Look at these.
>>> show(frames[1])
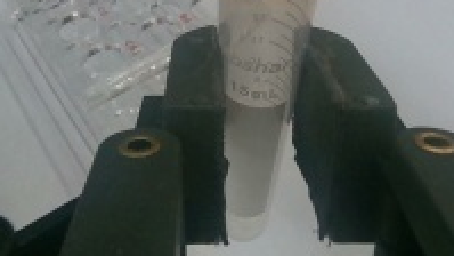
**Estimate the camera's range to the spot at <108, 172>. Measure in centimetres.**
It's about 6.6 centimetres away.

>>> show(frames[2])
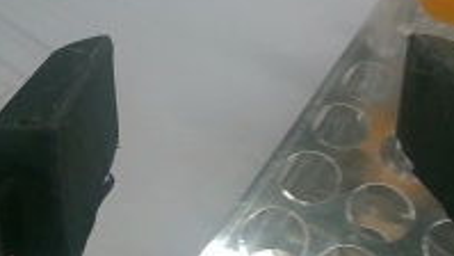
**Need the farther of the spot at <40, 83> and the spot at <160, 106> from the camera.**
I'd go with the spot at <160, 106>.

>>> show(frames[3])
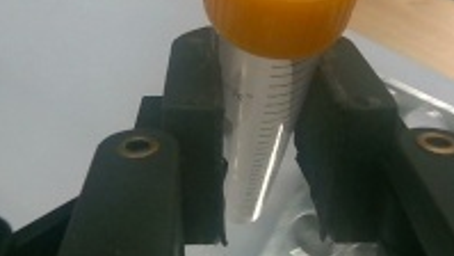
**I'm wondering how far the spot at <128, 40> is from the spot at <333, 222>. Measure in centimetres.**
Somewhere around 27.1 centimetres.

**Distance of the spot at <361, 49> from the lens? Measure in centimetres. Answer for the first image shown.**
I'd estimate 27.0 centimetres.

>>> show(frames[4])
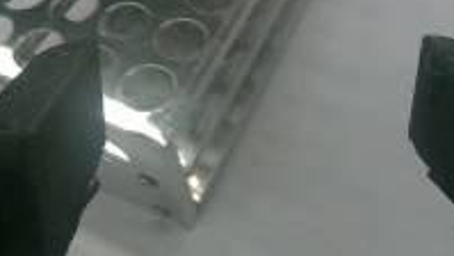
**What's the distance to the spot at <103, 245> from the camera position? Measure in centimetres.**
About 21.6 centimetres from the camera.

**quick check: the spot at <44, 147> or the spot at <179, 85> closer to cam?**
The spot at <44, 147>, by the look of it.

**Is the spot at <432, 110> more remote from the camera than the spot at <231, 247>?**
no

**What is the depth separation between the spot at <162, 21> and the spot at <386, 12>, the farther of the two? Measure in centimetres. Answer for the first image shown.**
Looks like 9.5 centimetres.

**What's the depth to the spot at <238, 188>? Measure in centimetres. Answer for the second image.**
24.3 centimetres from the camera.

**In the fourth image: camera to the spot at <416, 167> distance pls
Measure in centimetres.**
Looks like 22.4 centimetres.

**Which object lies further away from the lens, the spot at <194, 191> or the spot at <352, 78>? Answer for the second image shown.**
The spot at <194, 191> lies farther out.

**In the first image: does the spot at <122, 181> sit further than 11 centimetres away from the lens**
no

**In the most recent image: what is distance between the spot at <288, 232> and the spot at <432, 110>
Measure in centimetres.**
It comes to 12.8 centimetres.

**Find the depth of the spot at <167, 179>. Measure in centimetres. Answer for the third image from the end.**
Depth: 24.9 centimetres.

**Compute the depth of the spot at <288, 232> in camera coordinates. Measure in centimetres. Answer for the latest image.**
Depth: 21.4 centimetres.

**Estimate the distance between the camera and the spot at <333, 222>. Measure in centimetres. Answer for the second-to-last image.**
About 7.9 centimetres from the camera.

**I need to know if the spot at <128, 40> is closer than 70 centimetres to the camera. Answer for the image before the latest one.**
yes

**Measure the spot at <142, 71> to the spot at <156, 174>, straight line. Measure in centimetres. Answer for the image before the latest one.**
It's about 25.5 centimetres.

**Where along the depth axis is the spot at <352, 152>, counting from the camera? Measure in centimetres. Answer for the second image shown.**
Somewhere near 16.5 centimetres.

